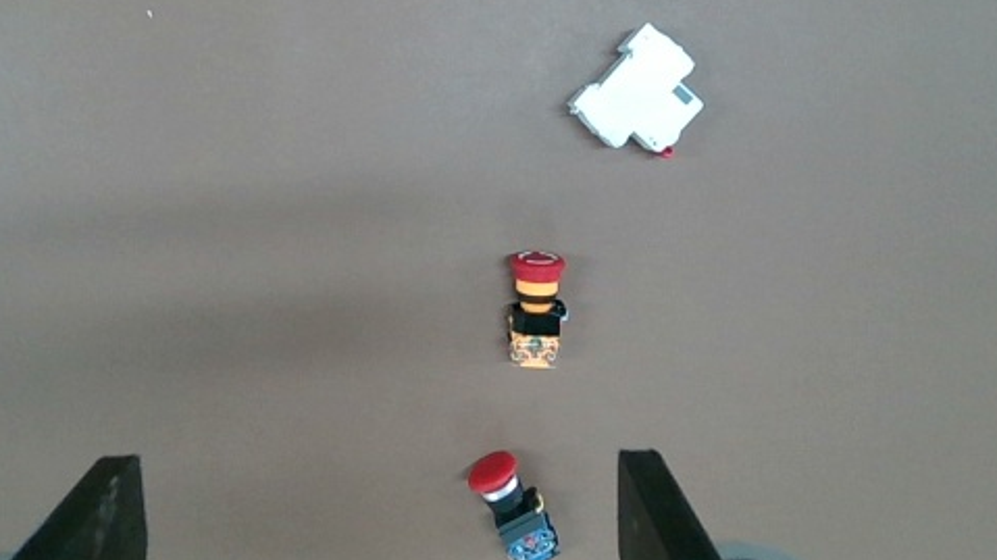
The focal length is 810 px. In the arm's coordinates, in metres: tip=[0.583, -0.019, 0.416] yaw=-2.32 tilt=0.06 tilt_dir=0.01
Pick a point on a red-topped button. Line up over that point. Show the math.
Red-topped button: pixel (496, 471)
Spot straight below the gripper: (437, 214)
Offset right in the picture ≈ 0.041 m
Offset up in the picture ≈ -0.184 m
Picture right, in the arm's axes = (cos(yaw), sin(yaw)) = (cos(-2.32), sin(-2.32)) = (-0.681, -0.732)
Picture up, in the arm's axes = (-sin(yaw), cos(yaw)) = (0.732, -0.681)
Move = offset right · picture right + offset up · picture up = 0.041 · (-0.681, -0.732) + (-0.184) · (0.732, -0.681) = (-0.163, 0.095) m
Target = tip + move = (0.583, -0.019) + (-0.163, 0.095) = (0.420, 0.076) m
Distance to move = √((-0.163)² + 0.095²) = 0.189 m
Lined up to begin with (within 0.02 m)? 0.189 ≥ 0.02, so no
